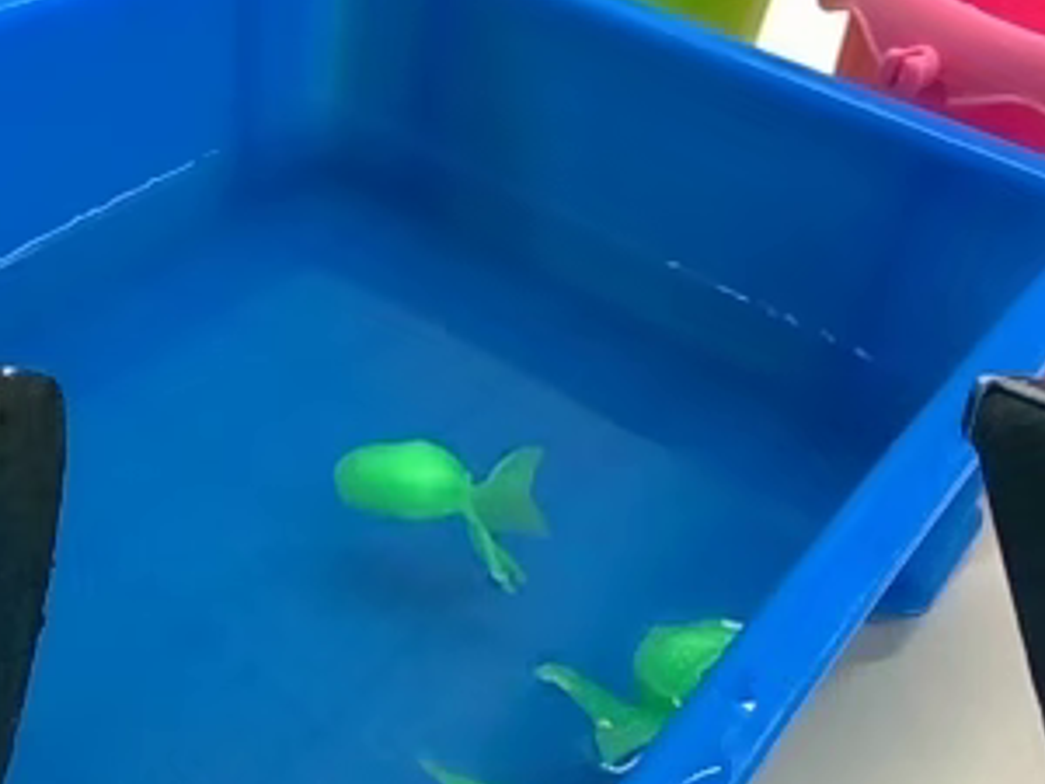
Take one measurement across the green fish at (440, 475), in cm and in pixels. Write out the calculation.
Physical size ≈ 3.5 cm
Edges: (381, 443), (543, 531)
Apparent size = √((543 - 381)² + (531 - 443)²) = 184 px
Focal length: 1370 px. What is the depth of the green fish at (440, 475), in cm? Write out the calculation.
Distance = focal length · physical size / apparent size = 1370 · 3.5 / 184 = 26.1 cm
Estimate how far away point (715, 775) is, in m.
0.14
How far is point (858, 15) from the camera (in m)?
0.29
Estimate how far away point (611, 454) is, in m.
0.28
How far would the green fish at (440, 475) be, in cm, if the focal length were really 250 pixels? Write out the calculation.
Distance = focal length · physical size / apparent size = 250 · 3.5 / 184 = 4.8 cm
